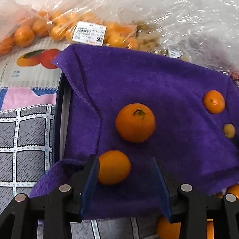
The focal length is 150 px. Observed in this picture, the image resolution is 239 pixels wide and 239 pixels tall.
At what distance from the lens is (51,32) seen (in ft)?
0.739

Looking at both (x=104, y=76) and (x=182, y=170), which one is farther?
(x=104, y=76)

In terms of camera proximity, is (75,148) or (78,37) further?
(78,37)

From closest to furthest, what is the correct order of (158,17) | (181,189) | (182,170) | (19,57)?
(181,189) < (182,170) < (19,57) < (158,17)

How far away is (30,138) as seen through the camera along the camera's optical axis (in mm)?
149

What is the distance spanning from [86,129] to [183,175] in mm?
131

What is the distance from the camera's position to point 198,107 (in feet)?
0.760

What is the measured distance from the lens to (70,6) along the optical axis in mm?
201

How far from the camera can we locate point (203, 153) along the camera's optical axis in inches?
7.75

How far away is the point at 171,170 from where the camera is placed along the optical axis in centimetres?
17.4

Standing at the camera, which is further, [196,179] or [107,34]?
[107,34]

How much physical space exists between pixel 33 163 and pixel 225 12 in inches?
14.08

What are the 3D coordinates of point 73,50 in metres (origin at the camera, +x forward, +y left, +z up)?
(0.185, 0.062, 0.091)

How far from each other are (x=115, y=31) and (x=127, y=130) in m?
0.176

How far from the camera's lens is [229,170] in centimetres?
19.3

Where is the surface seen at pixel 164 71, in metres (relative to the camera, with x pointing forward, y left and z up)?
(0.239, -0.073, 0.080)

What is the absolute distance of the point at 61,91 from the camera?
0.158m

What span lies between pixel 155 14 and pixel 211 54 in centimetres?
13.7

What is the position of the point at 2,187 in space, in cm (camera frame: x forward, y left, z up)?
(11.9, 12.7, -7.2)

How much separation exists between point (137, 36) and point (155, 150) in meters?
0.207

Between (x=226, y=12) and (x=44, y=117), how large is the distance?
0.328 meters

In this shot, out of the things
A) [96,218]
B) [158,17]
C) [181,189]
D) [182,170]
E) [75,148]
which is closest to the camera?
[181,189]

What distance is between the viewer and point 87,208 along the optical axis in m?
0.069
